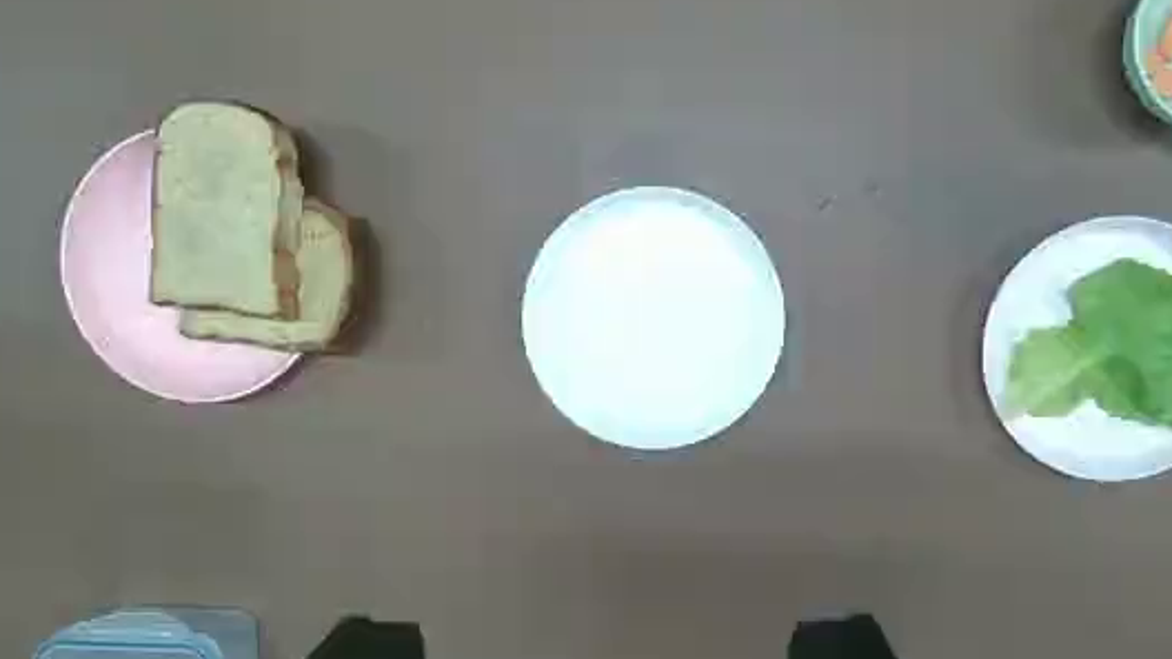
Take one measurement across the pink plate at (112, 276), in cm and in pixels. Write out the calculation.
True span ≈ 18.8 cm
Edges: (82, 179), (227, 400)
Span in the image = √((227 − 82)² + (400 − 179)²) = 264 px
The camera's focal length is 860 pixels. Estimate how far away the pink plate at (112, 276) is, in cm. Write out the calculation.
Distance from the camera = focal length × true span ÷ span in the image = 860 × 18.8 ÷ 264 = 61.2 cm
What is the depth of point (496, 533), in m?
0.647
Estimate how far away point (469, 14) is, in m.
0.609
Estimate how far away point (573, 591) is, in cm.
64.8
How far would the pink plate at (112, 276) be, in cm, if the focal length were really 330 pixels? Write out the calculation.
Distance from the camera = focal length × true span ÷ span in the image = 330 × 18.8 ÷ 264 = 23.5 cm
